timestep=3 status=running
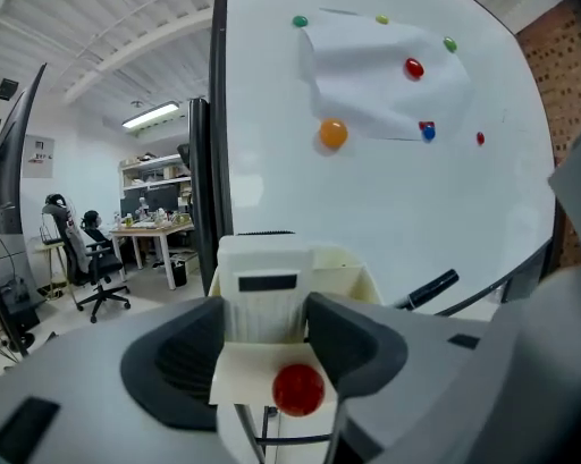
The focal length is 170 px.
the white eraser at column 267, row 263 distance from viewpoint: 10.2 centimetres
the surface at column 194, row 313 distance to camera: 8.0 centimetres
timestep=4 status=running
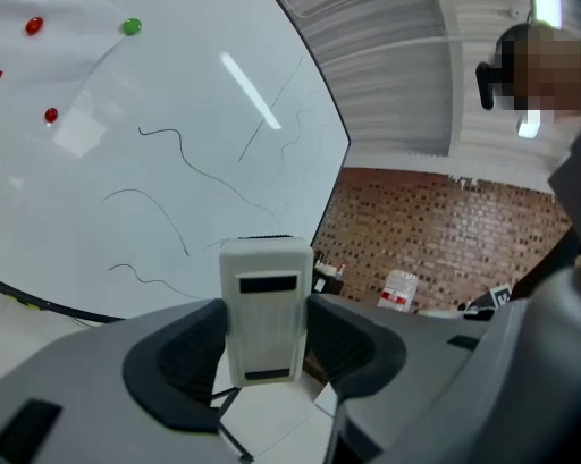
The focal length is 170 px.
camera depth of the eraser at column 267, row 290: 10.3 centimetres
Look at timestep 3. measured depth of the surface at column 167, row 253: 173.6 centimetres
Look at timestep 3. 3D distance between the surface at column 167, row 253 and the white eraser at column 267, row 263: 219.4 centimetres
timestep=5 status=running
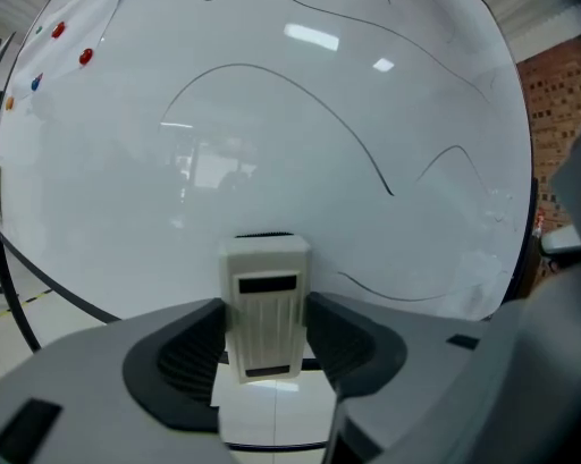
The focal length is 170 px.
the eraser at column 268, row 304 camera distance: 9.0 centimetres
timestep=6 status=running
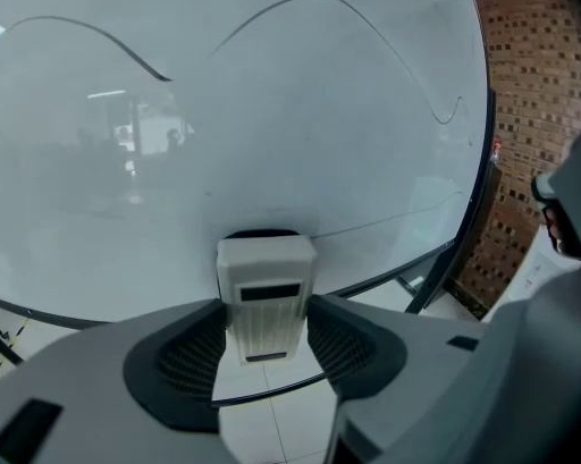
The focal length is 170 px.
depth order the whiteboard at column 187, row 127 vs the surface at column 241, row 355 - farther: the surface at column 241, row 355
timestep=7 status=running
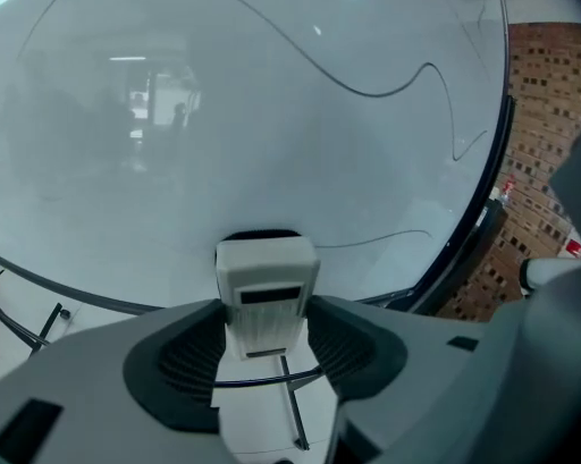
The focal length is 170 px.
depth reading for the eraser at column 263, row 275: 8.1 centimetres
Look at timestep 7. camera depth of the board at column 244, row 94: 6.8 centimetres
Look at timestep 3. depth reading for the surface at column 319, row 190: 19.8 centimetres
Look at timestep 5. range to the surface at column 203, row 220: 12.6 centimetres
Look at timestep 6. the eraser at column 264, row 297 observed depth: 8.5 centimetres
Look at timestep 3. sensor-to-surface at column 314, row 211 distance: 20.3 centimetres
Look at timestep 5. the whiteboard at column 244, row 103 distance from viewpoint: 10.7 centimetres
